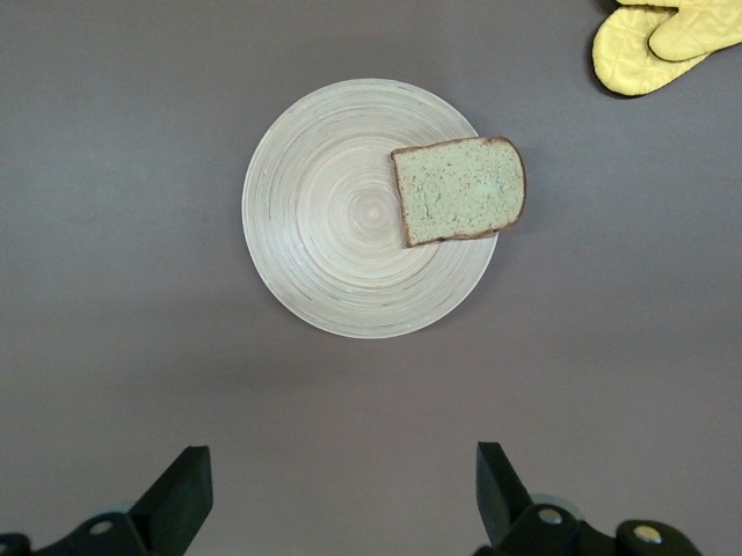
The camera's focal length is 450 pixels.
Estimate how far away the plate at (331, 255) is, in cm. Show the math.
True size ≈ 30.7 cm
Edges: (341, 83), (389, 335)
Apparent size = √((389 − 341)² + (335 − 83)²) = 257 px
Depth = focal length × true size ÷ apparent size = 450 × 30.7 ÷ 257 = 53.8 cm
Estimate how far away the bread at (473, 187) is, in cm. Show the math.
True size ≈ 13.9 cm
Edges: (400, 199), (524, 179)
Apparent size = √((524 − 400)² + (199 − 179)²) = 126 px
Depth = focal length × true size ÷ apparent size = 450 × 13.9 ÷ 126 = 49.6 cm
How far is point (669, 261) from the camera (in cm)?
54.9
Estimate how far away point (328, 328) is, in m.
0.566
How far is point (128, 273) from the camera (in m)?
0.583
